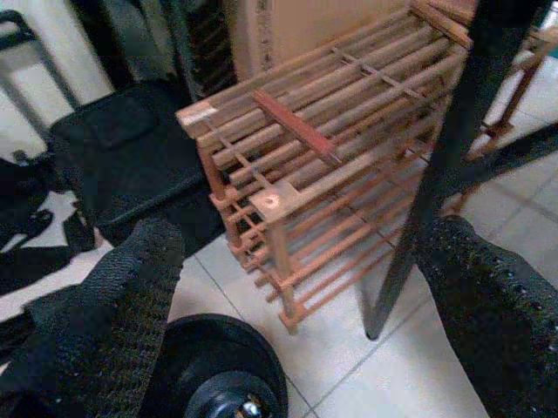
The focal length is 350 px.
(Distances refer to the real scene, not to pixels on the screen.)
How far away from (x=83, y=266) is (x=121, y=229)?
0.270 m

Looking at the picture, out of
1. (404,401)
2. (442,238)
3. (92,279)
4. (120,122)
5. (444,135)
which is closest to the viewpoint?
(92,279)

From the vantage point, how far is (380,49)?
1.776ft

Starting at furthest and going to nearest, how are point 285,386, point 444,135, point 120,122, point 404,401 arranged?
point 120,122 → point 404,401 → point 285,386 → point 444,135

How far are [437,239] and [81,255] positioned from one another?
984 mm

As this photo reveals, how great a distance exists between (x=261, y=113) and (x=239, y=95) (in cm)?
7.0

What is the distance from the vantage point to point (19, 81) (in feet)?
3.160

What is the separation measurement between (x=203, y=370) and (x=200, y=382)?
31 mm

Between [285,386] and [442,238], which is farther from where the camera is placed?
[285,386]

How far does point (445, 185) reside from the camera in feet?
1.091

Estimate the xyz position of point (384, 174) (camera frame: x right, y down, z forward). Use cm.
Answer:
(21.4, -6.0, 72.1)

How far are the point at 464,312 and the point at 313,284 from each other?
2.396 ft

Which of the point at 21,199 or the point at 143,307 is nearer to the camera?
the point at 143,307

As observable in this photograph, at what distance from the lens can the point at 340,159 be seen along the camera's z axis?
0.417 meters

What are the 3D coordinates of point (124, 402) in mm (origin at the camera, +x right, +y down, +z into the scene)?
(-30, 38, 67)

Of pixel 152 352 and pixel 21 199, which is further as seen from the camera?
pixel 21 199

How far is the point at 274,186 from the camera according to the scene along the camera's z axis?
406 mm

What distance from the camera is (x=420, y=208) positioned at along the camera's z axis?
0.370 meters

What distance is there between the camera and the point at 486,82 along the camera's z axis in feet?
0.794

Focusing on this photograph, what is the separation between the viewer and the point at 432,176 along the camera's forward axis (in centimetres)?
33.3

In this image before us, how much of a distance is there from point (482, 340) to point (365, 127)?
42.6 centimetres

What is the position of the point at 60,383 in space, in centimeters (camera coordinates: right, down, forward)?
(-3.3, 2.7, 5.2)

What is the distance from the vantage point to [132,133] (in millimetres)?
830
